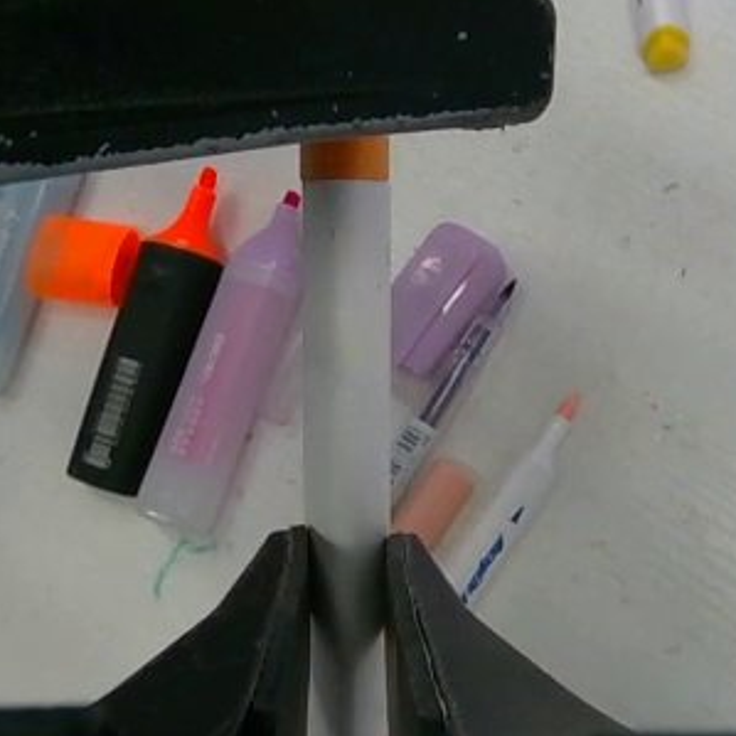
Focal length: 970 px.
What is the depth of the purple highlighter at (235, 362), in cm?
27.5
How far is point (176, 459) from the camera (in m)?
0.27
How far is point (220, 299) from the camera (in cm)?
27.5
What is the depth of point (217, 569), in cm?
26.9
